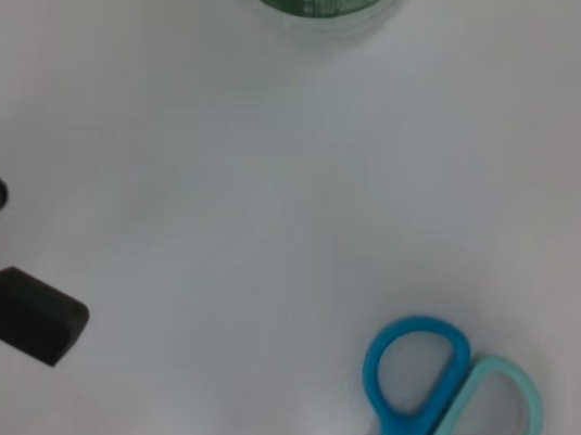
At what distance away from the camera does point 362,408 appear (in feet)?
0.654

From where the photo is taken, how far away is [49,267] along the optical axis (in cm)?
20.7

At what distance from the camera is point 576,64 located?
7.86 inches

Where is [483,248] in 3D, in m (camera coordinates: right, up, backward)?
(0.058, -0.009, -0.199)

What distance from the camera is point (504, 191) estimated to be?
0.199 meters

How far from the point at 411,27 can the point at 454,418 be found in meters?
0.117

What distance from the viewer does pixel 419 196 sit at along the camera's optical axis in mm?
201

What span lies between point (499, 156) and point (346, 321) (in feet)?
0.221

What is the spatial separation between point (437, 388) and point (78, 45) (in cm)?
15.3

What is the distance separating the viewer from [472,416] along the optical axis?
197mm

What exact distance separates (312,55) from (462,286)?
0.084 m

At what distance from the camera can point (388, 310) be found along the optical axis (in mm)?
200

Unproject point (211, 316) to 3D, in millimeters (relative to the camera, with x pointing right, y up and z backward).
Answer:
(-25, -31, -203)

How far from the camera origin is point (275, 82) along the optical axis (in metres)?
0.205

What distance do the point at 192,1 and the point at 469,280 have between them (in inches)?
4.77

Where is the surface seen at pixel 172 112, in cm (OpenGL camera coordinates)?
(-3.7, 3.3, -20.6)

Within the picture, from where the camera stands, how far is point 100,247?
0.675 feet

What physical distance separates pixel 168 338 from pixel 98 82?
0.084m
